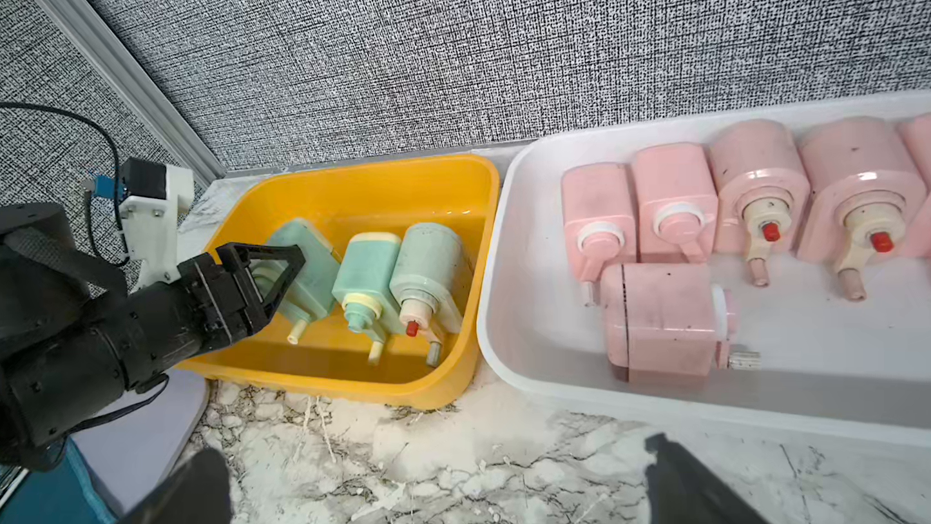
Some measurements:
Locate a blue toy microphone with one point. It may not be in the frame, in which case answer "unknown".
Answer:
unknown
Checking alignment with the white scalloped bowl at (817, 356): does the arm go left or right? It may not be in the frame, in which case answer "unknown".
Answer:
unknown
